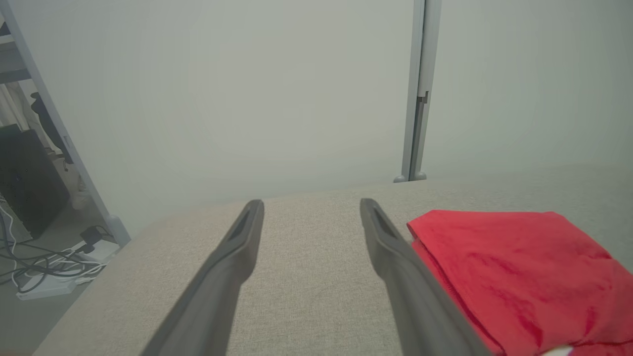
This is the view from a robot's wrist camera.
How far from the camera would you say the point at (x=179, y=207) is?
784 mm
Given the point at (x=186, y=149) and the point at (x=133, y=321), return the one closer to the camera.
The point at (x=133, y=321)
So how far away from us is the point at (x=366, y=292) in this picture?
269 mm
Can you tell me which is farther away, the point at (x=437, y=41) or the point at (x=515, y=283)?
The point at (x=437, y=41)
What's the distance to the point at (x=370, y=310) from the camera position?
250 mm
